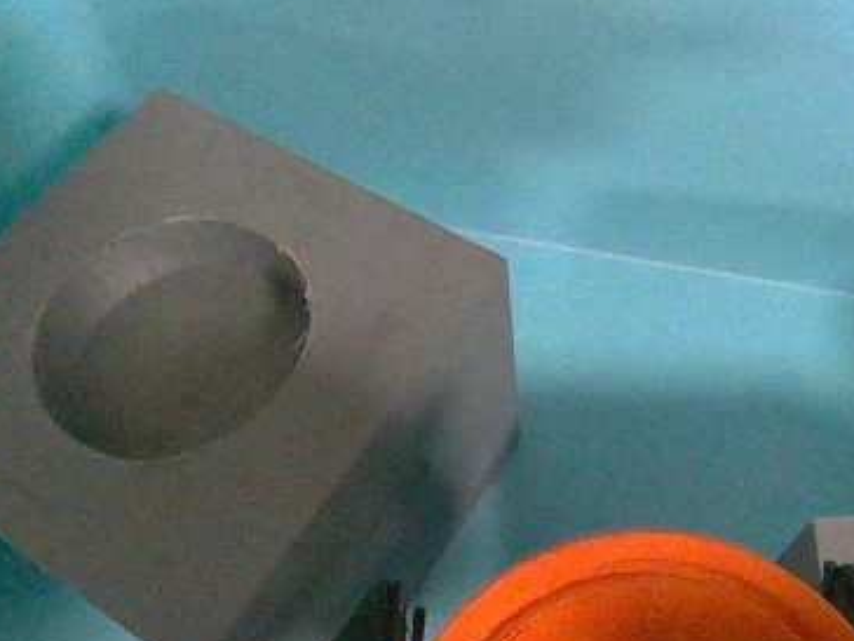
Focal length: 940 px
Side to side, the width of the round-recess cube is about 12 centimeters.
